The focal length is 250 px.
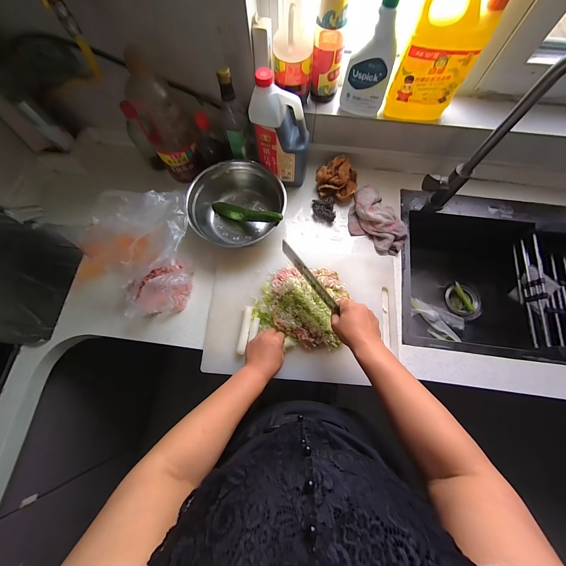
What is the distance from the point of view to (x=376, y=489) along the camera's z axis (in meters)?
0.212

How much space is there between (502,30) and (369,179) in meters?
0.384

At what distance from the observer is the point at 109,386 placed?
91.4 centimetres

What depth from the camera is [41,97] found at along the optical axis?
2.075 ft

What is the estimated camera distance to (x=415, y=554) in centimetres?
17.2

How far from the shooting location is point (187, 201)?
62.8cm

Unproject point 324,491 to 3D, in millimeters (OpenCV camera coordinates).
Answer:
(36, 181, 211)

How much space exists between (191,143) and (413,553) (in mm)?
793

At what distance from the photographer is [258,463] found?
0.229m

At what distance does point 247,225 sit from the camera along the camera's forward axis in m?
0.698

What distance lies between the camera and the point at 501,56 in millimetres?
556

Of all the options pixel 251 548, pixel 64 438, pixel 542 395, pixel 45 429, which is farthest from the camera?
pixel 64 438

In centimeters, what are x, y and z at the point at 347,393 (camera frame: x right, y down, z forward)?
(32.8, 56.7, 124.8)

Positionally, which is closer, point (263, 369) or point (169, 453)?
point (169, 453)

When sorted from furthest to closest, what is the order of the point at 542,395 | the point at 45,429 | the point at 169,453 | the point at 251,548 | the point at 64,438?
1. the point at 64,438
2. the point at 45,429
3. the point at 542,395
4. the point at 169,453
5. the point at 251,548

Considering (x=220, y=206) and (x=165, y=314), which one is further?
(x=220, y=206)

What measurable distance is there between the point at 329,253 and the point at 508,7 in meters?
0.590

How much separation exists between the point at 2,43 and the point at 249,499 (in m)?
0.979

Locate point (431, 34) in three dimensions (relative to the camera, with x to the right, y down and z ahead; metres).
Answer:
(0.278, -0.467, 0.466)

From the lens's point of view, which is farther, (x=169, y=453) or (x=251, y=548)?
(x=169, y=453)

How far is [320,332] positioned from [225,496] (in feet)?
1.277

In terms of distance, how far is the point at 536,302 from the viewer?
2.186 feet

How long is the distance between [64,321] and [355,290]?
761 mm
